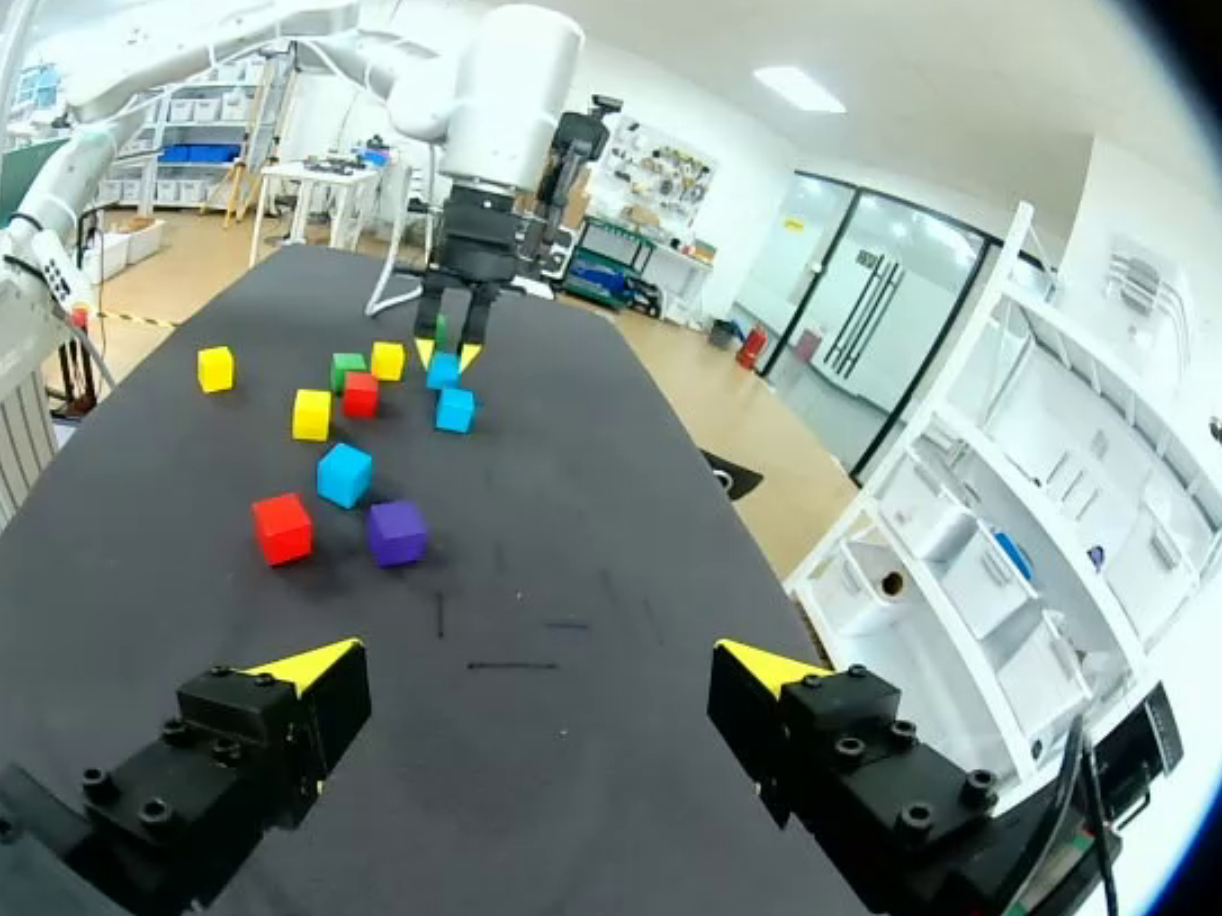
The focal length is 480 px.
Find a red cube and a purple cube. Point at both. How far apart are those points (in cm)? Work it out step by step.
Red cube: at (284, 525), depth ≈ 25.1 cm
Purple cube: at (394, 525), depth ≈ 28.7 cm
Offset across the image ≈ 6.1 cm
Depth offset = 28.7 - 25.1 = 3.6 cm
Total distance = sqrt(offset across the image^2 + depth offset^2) = sqrt(6.1^2 + 3.6^2) = 7.1 cm
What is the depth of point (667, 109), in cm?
328.0
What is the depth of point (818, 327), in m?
3.700
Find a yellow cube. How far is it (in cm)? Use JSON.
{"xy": [214, 361], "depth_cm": 34.4}
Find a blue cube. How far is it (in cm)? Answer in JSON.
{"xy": [345, 473], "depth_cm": 30.8}
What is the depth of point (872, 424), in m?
3.091
